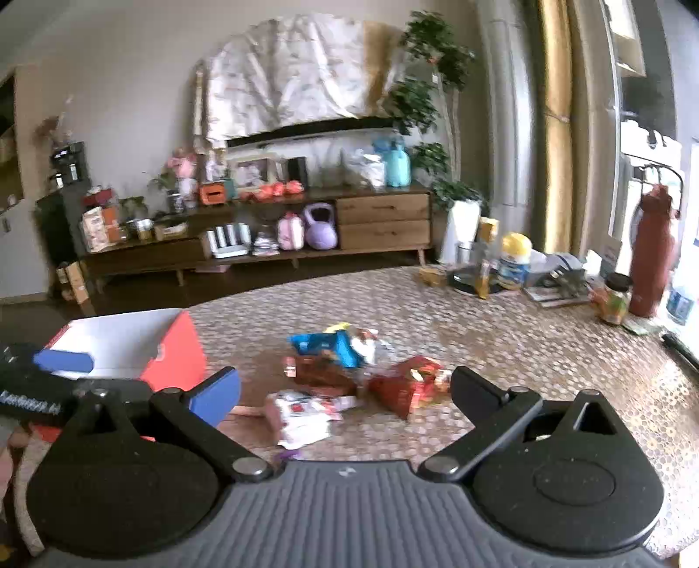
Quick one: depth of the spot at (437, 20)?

120.7 cm

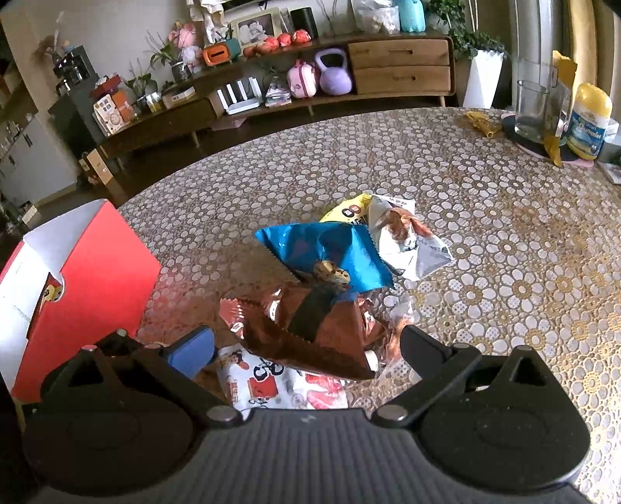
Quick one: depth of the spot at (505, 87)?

116.9 cm

